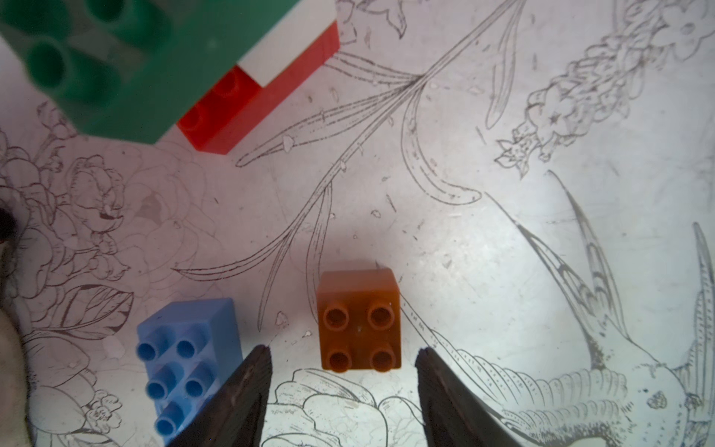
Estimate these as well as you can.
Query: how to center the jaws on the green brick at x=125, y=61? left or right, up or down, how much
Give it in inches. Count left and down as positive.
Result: +1.7, -3.6
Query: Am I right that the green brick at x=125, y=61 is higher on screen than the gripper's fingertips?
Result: yes
